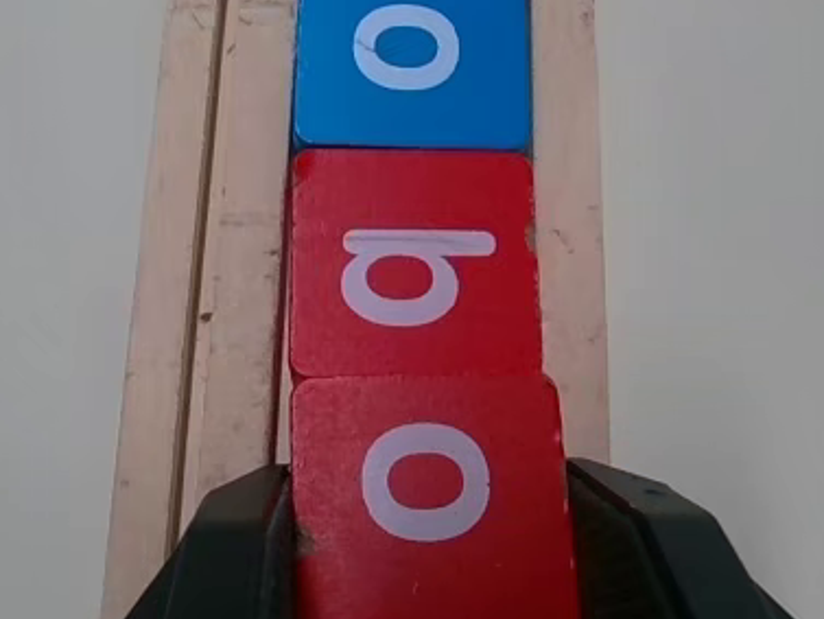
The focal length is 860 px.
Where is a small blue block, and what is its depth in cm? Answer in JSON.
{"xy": [416, 33], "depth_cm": 11.3}
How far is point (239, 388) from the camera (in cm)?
10.9
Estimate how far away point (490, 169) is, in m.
0.109
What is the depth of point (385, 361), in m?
0.095
